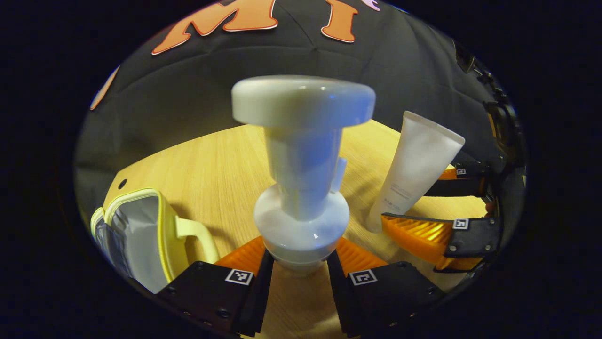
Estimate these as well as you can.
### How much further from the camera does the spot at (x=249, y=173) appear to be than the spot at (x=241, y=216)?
8.1 centimetres.

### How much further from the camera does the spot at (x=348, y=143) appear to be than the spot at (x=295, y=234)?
32.5 centimetres.

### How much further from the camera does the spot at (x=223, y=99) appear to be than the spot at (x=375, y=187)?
10.6 centimetres.

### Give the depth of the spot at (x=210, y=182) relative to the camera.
26.6 centimetres.

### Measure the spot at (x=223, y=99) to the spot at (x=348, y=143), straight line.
40.2 centimetres.

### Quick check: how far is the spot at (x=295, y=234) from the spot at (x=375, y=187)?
23.2 centimetres.

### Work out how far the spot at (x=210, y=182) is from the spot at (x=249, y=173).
8.6 centimetres.

